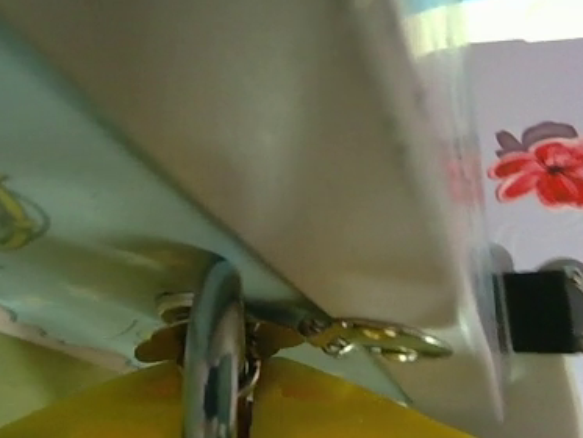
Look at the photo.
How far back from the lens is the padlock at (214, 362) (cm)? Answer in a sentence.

Its depth is about 7.2 cm.

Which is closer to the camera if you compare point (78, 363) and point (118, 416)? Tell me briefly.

point (118, 416)

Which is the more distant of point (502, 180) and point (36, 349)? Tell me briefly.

Point (502, 180), by depth.

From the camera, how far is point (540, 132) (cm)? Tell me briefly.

About 64.0 cm from the camera.

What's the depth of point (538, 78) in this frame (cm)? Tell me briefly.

Maybe 64.4 cm.

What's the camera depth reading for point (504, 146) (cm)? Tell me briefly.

Estimated at 64.9 cm.

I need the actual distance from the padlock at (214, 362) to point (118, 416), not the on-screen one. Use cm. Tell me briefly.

Roughly 1.3 cm in a straight line.

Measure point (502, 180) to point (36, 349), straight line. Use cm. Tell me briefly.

About 59.9 cm apart.

